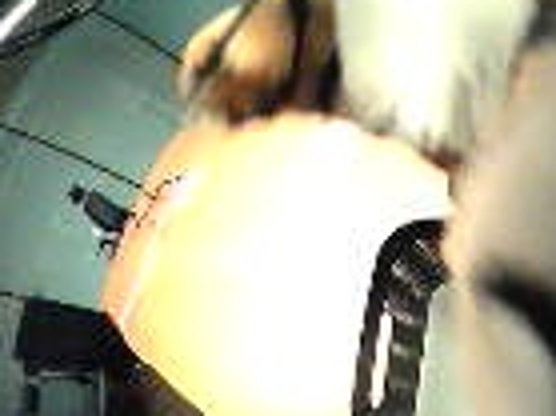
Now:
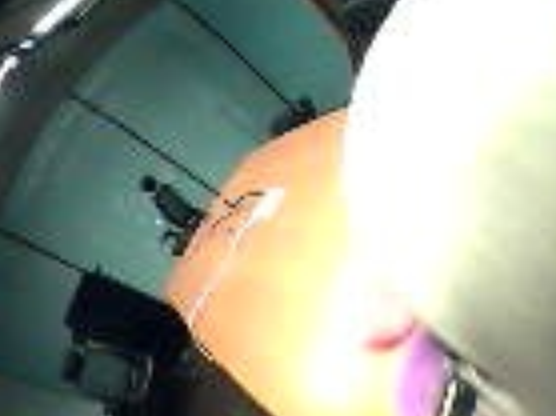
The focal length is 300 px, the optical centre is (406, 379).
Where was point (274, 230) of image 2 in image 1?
[192, 216]
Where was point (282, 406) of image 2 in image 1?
[215, 406]
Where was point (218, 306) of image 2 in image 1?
[146, 307]
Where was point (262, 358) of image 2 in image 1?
[189, 356]
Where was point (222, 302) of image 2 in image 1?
[150, 302]
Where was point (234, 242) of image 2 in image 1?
[155, 235]
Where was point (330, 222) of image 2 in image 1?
[243, 192]
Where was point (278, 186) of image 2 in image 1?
[193, 168]
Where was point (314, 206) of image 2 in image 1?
[227, 179]
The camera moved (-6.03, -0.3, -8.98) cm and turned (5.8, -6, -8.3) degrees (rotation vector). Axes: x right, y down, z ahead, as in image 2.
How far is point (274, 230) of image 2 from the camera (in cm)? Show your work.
Match in image 1: (192, 216)
Lens distortion: too large to triangulate
Depth by eye ~ 103.7 cm
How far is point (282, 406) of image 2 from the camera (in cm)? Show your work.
Match in image 1: (215, 406)
Lens distortion: too large to triangulate
Depth by eye ~ 73.9 cm
